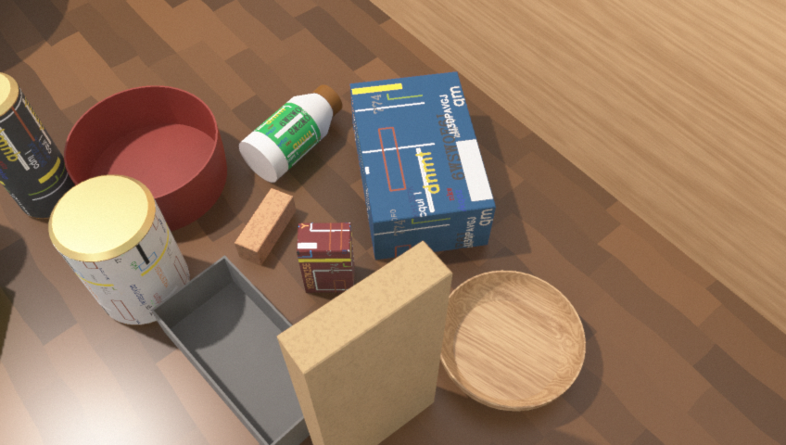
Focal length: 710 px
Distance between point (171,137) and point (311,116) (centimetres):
14.2
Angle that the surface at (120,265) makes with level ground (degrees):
90
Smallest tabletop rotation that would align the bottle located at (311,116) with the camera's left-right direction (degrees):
52
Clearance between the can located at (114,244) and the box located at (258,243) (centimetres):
4.3
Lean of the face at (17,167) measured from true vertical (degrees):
0
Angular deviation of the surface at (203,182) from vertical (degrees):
1
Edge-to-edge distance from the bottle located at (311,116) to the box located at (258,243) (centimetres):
1.4
